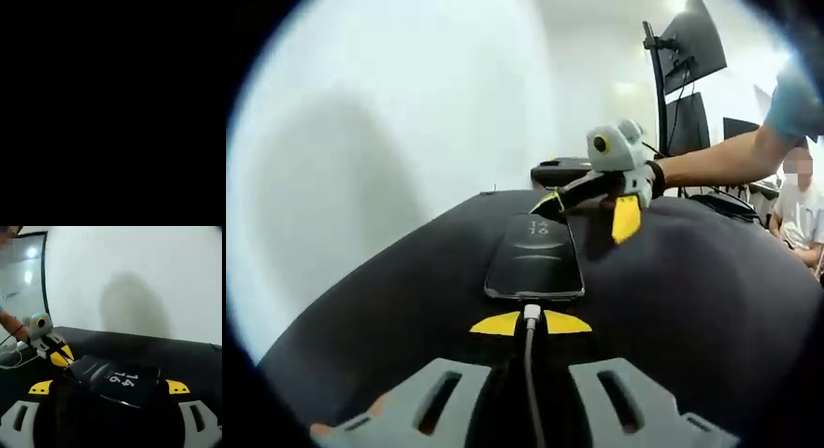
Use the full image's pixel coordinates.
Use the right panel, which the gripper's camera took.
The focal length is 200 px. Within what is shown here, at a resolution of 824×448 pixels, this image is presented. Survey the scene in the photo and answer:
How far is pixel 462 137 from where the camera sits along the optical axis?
1.271 ft

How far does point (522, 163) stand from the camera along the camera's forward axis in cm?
82.2

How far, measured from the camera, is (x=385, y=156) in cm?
20.7

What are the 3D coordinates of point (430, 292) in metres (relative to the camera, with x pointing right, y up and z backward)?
(-0.081, -0.056, -0.143)

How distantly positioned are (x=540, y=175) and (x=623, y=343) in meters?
0.921

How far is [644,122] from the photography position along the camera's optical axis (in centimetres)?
160.6

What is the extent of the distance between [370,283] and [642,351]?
9.26 inches

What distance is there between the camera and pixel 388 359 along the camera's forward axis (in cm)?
7.8

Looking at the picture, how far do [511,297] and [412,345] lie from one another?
78mm

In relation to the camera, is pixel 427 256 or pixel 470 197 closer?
pixel 427 256

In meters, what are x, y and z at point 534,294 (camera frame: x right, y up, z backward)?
(0.004, -0.049, -0.133)

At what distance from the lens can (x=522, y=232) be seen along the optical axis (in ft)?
0.738

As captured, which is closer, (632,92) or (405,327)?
(405,327)

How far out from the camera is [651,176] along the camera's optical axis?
231 millimetres

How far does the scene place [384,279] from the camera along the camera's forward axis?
0.509ft

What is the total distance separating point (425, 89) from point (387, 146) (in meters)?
0.130

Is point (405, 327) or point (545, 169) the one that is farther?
point (545, 169)
